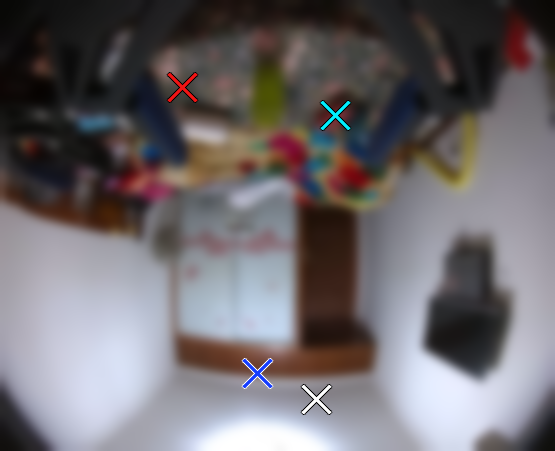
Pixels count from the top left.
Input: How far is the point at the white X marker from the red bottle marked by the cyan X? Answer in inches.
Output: About 98.7 inches.
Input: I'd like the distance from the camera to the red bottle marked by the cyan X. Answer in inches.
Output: I'd say 19.0 inches.
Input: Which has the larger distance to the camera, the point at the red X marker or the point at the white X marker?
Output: The point at the white X marker is farther.
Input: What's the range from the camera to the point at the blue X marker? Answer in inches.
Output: Maybe 85.2 inches.
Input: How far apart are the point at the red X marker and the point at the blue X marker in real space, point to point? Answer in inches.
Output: About 108.7 inches, straight-line.
